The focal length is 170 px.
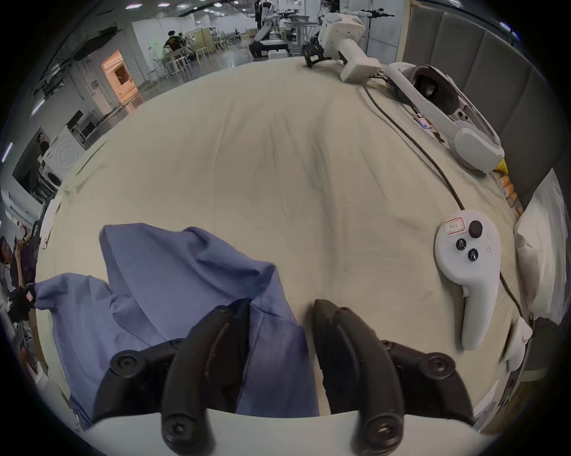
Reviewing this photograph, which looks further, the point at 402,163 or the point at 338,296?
the point at 402,163

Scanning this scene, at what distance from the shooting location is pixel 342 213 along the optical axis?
123 mm

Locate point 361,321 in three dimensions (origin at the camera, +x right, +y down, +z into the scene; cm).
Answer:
(4.0, 4.9, 7.5)

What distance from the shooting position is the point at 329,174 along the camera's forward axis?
137mm

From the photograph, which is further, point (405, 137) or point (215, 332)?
point (405, 137)

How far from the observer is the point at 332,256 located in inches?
4.38

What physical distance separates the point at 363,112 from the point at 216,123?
19.7cm

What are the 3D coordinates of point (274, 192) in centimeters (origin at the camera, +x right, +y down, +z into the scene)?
(-0.9, -2.9, 13.4)

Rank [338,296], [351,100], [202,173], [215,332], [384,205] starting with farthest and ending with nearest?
[351,100] > [202,173] > [384,205] > [338,296] > [215,332]

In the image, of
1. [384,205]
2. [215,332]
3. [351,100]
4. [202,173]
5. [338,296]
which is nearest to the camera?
[215,332]

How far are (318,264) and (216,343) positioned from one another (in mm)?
77

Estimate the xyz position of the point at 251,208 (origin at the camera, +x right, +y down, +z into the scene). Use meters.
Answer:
(-0.027, -0.015, 0.129)

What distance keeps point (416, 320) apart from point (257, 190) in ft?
0.534

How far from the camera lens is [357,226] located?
11.8cm

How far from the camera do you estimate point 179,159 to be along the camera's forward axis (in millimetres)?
164

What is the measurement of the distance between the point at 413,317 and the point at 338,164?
0.142m

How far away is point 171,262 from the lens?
0.117m

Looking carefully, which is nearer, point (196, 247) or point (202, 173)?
point (196, 247)

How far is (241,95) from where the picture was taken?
217 mm

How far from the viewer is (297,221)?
0.123 m

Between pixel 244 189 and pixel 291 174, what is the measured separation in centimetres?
4.2

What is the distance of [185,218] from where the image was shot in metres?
0.131

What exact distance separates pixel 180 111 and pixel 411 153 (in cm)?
37.3
